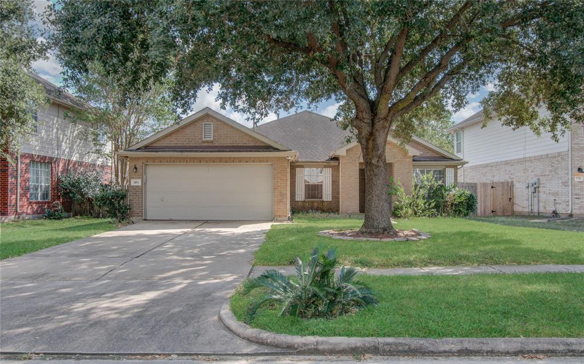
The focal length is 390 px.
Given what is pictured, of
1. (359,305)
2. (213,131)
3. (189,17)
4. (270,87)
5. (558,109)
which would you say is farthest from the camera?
(213,131)

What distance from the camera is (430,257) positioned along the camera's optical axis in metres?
8.00

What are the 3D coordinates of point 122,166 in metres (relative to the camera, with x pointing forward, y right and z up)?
(21.45, -9.27, 0.88)

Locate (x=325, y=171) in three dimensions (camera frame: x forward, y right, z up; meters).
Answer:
(19.44, 1.66, 0.54)

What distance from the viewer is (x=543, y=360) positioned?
3783 millimetres

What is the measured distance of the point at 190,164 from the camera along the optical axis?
16000 millimetres

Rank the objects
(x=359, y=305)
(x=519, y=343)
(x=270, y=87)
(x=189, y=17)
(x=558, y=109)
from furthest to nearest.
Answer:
1. (x=270, y=87)
2. (x=558, y=109)
3. (x=189, y=17)
4. (x=359, y=305)
5. (x=519, y=343)

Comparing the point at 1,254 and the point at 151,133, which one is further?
the point at 151,133

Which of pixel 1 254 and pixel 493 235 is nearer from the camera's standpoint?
pixel 1 254

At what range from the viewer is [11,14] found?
14.1 metres

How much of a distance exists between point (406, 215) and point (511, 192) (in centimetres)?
873

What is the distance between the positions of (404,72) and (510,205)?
14.3m

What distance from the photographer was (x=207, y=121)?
54.5 feet

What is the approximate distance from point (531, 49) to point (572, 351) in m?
9.52

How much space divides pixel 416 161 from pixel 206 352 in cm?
1732

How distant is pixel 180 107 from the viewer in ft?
37.4

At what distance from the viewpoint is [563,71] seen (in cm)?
920

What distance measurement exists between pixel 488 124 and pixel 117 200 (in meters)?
21.3

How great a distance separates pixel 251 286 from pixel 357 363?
1685 mm

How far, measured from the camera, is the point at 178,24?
7.90 metres

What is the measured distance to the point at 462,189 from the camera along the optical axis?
1894 cm

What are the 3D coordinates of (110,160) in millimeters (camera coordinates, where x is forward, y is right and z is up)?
(24453, -11348, 1318)

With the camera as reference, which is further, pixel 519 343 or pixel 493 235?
pixel 493 235
